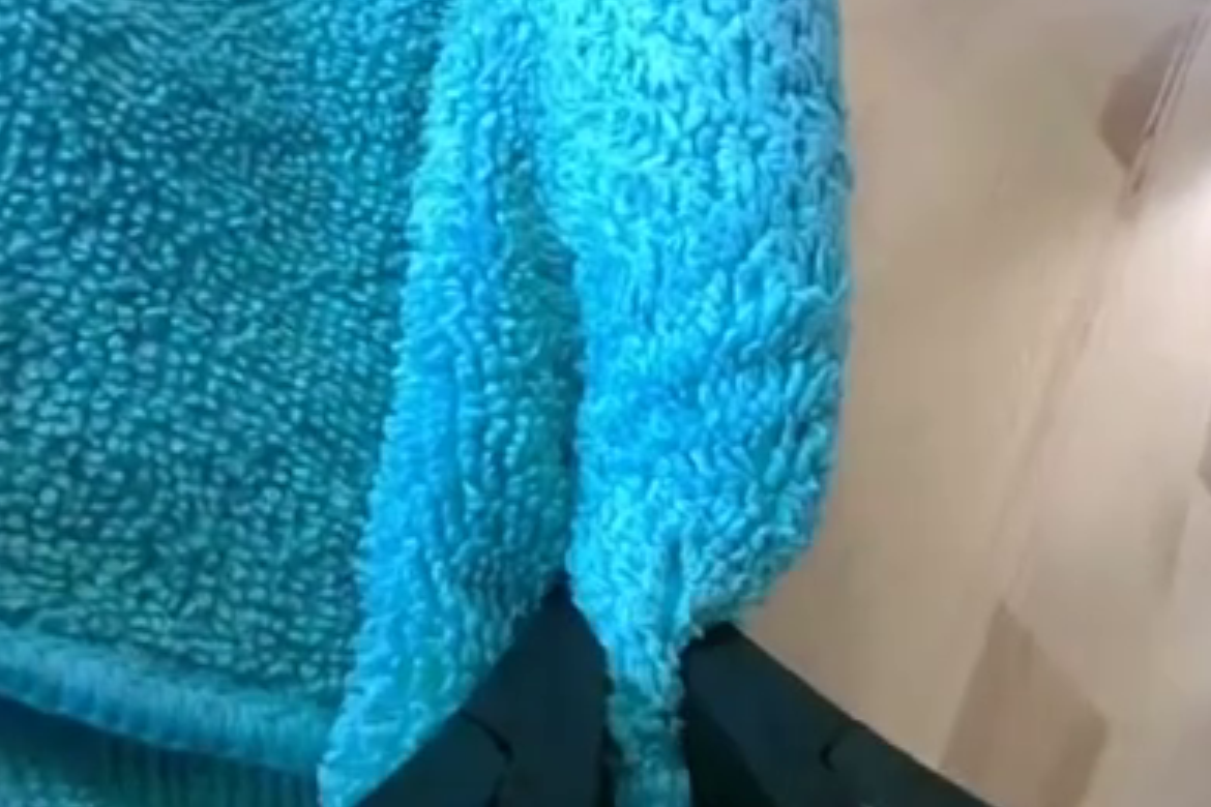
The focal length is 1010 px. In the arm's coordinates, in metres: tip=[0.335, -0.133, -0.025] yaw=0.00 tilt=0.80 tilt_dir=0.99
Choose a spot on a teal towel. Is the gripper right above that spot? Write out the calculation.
Teal towel: at (262, 321)
Spot straight below the gripper: (641, 643)
Error right in the picture: about -0.040 m
Error up in the picture: about 0.034 m
Picture right, in the arm's axes = (cos(yaw), sin(yaw)) = (cos(0.00), sin(0.00)) = (1.000, 0.000)
Picture up, in the arm's axes = (-sin(yaw), cos(yaw)) = (0.000, 1.000)
Move = error right * picture right + error up * picture up = -0.040 * (1.000, 0.000) + 0.034 * (0.000, 1.000) = (-0.040, 0.034) m
New position = tip + move = (0.335, -0.133) + (-0.040, 0.034) = (0.295, -0.099) m
Length of the move = sqrt((-0.040)^2 + 0.034^2) = 0.052 m
Lined up (within 0.02 m)? 0.052 >= 0.02, so no
